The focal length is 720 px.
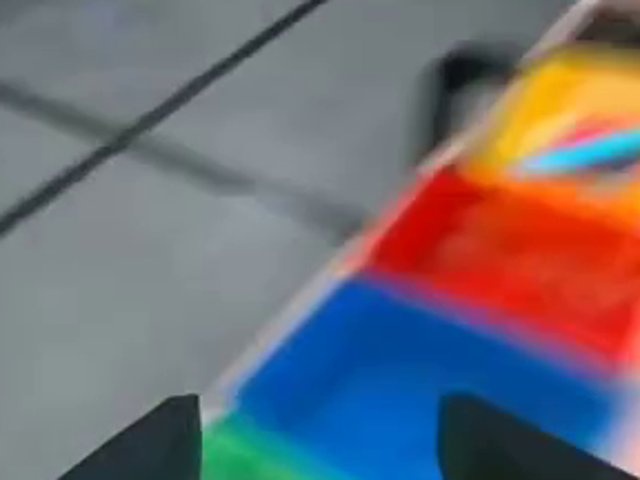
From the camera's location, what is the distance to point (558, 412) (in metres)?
0.356

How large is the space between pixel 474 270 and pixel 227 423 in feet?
0.684

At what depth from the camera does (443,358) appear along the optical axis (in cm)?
38.8

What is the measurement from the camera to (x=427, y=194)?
454mm

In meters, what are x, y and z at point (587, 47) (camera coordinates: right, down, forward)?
(0.228, -0.163, 0.655)

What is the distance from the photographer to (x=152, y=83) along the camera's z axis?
2.434 metres

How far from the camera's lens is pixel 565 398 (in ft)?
1.145

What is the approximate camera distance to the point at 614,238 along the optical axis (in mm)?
429

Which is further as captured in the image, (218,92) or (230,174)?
(218,92)

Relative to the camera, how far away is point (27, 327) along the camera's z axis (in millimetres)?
1599

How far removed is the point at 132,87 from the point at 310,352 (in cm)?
220.8

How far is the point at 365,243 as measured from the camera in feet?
1.356

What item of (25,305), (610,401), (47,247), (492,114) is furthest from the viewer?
(47,247)

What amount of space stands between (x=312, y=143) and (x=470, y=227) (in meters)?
1.646

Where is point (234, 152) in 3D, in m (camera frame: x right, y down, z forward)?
(-0.250, -0.248, 2.087)

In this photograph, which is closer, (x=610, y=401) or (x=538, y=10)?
(x=610, y=401)

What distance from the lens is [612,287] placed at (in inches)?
17.27

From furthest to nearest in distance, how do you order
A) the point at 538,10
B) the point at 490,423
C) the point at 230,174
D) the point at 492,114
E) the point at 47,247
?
1. the point at 538,10
2. the point at 230,174
3. the point at 47,247
4. the point at 492,114
5. the point at 490,423

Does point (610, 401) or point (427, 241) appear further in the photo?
point (427, 241)

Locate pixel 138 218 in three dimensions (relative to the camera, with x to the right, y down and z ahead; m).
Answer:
(-0.482, -0.054, 1.887)

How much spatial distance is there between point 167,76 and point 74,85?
1.066 ft

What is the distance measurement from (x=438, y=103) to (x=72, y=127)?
1862mm

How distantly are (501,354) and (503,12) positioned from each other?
246.8cm
